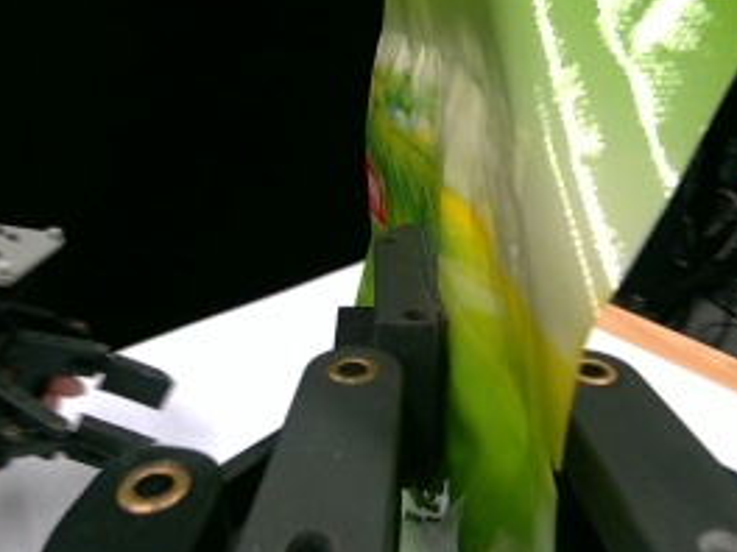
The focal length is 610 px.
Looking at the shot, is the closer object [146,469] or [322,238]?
[146,469]

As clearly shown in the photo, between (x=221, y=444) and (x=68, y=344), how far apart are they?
12.4cm

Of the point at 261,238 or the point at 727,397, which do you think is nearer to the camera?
the point at 727,397

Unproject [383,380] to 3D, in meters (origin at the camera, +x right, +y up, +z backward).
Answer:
(0.002, -0.012, -0.072)

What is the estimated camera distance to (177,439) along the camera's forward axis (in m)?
0.421

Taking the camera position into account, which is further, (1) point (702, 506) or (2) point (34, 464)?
(2) point (34, 464)

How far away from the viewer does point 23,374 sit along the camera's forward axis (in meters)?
0.337

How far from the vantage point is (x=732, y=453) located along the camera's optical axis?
0.384 metres

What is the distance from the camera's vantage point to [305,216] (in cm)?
123.4

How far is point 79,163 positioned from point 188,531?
105.1cm

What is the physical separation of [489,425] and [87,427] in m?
0.281

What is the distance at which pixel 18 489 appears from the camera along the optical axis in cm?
39.7

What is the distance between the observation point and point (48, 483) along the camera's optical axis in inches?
15.76

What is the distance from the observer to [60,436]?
296mm

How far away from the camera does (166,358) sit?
505 millimetres

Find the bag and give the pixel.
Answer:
(520,171)

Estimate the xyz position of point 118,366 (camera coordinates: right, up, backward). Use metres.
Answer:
(-0.144, -0.052, -0.356)

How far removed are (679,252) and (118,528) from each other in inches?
71.76
